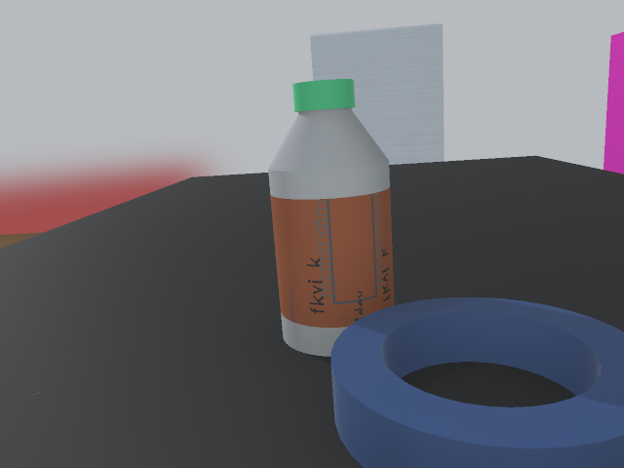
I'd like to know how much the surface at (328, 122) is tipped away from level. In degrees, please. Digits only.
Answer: 56
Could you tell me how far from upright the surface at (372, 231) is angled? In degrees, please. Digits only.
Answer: 0
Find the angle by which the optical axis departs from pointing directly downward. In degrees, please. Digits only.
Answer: 77
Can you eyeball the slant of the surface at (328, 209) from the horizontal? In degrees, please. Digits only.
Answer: 90
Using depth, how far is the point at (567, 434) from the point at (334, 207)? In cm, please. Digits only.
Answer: 13
